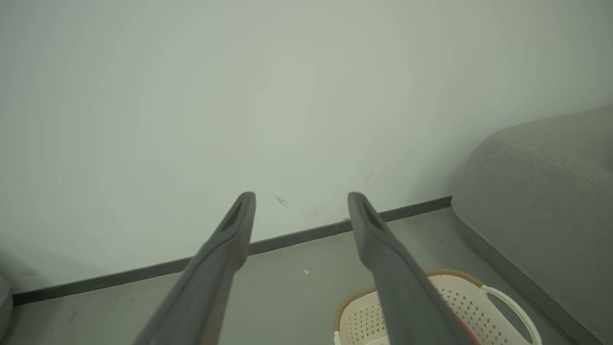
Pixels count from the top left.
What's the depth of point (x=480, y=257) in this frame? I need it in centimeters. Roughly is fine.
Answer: 62
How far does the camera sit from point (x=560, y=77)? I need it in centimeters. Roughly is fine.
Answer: 63
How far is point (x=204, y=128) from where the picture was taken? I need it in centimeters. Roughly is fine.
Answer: 52
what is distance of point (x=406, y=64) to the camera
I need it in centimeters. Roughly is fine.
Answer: 53
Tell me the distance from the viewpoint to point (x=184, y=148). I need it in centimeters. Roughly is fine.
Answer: 53
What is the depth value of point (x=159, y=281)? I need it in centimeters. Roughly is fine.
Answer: 66
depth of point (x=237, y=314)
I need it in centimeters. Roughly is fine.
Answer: 56
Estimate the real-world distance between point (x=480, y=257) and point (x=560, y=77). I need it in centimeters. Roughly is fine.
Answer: 57
